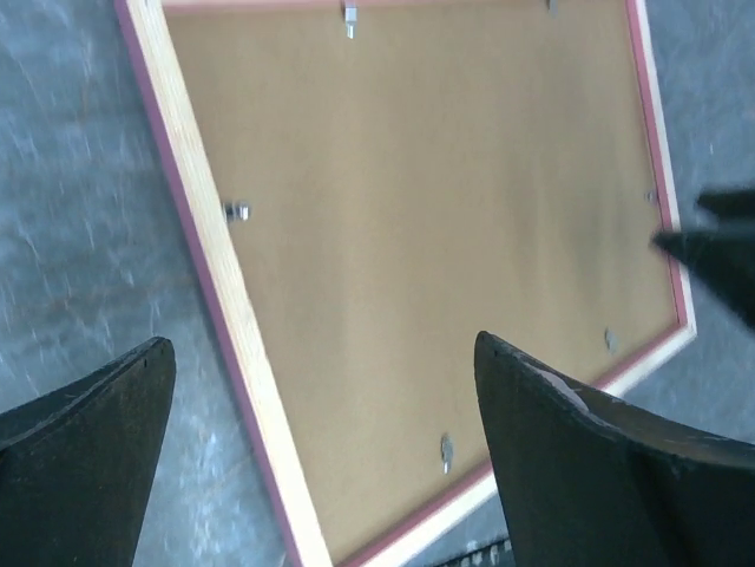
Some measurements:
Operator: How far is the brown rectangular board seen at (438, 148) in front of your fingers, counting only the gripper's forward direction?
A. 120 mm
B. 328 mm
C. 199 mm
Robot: C. 199 mm
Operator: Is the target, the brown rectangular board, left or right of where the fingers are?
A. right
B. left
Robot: A. right
